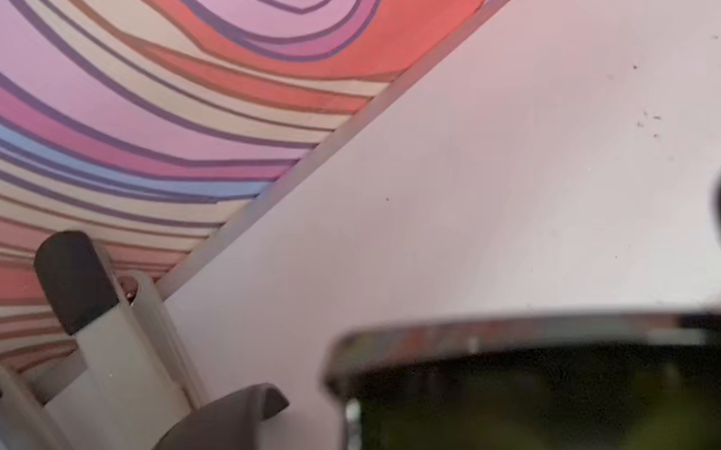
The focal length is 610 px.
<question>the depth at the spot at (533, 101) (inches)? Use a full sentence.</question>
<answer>Along the camera's viewing axis, the spot at (533, 101) is 17.6 inches out.</answer>
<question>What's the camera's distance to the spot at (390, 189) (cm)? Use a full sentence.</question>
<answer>Measured from the camera, the spot at (390, 189) is 44.4 centimetres away.</answer>
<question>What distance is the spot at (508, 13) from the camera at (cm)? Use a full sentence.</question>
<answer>The estimated depth of the spot at (508, 13) from the camera is 51.5 centimetres.</answer>
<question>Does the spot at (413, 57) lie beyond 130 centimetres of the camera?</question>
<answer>No</answer>
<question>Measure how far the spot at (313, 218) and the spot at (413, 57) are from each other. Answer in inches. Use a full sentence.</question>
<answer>The 3D distance between the spot at (313, 218) and the spot at (413, 57) comes to 6.8 inches.</answer>
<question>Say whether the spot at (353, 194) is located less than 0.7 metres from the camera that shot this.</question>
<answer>Yes</answer>
